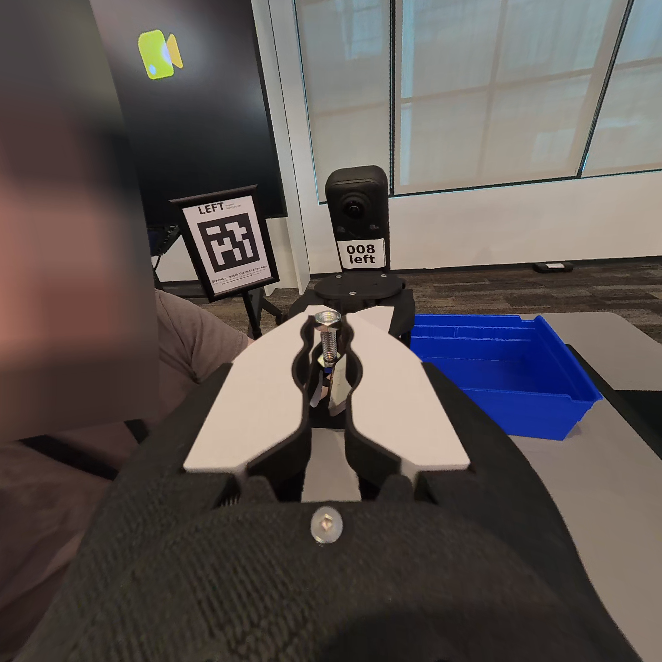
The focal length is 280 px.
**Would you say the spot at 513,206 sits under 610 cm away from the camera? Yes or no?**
yes

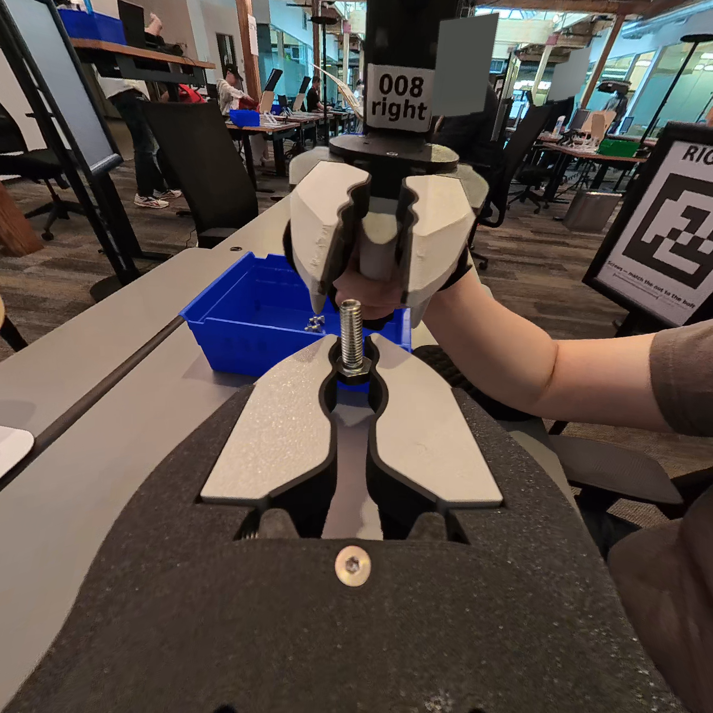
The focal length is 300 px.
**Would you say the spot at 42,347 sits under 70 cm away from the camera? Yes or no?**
yes

